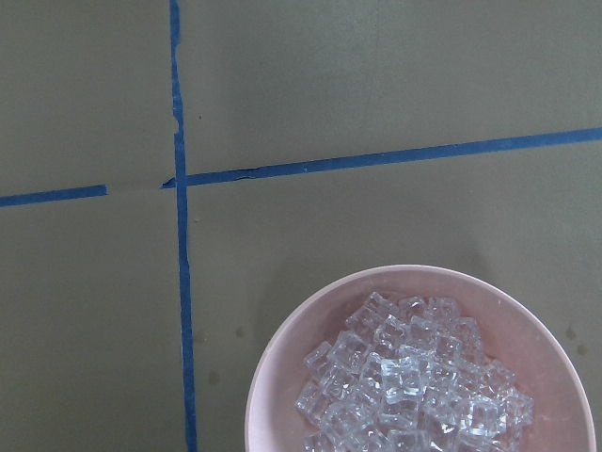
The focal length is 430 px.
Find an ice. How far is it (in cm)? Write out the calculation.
Pixel: (350, 350)
Opposite edges: (335, 342), (364, 359)
Span in pixels = √((364 - 335)² + (359 - 342)²) = 34 px
Real span ≈ 2.4 cm
Distance from the camera = focal length · real span / span in pixels = 430 · 2.4 / 34 = 30.4 cm
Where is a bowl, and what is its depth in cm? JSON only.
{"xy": [514, 338], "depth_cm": 28.5}
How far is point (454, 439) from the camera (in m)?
0.297
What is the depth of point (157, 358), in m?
0.380
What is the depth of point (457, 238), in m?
0.361
